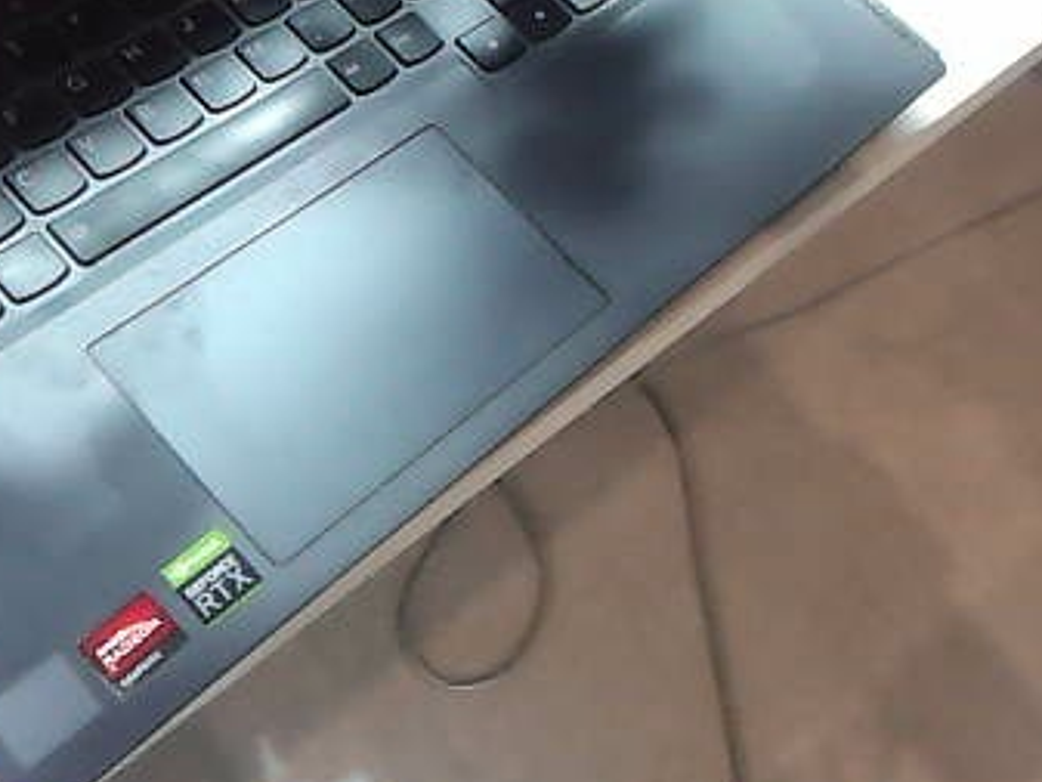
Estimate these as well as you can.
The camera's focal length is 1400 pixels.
object width the touchpad - 7.3 cm
the touchpad depth (from camera) - 36.3 cm
